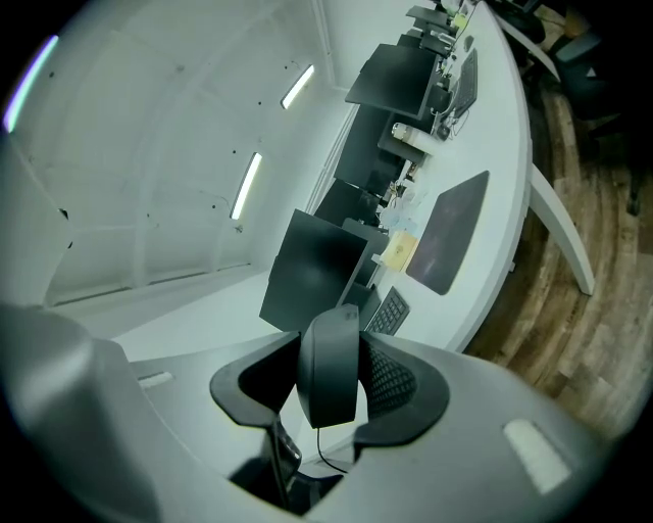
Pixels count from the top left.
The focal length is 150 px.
Which one is deeper in the image, the spot at pixel (213, 197) or the black mouse at (331, 358)?

Of the black mouse at (331, 358) and the spot at pixel (213, 197), the one sitting further away is the spot at pixel (213, 197).

Which one is deeper in the image, the spot at pixel (301, 317) or the spot at pixel (231, 287)?

Of the spot at pixel (231, 287) and the spot at pixel (301, 317), the one sitting further away is the spot at pixel (231, 287).

Which one is deeper in the image, the spot at pixel (370, 135) or the spot at pixel (251, 302)?

Of the spot at pixel (251, 302) and the spot at pixel (370, 135), the one sitting further away is the spot at pixel (251, 302).

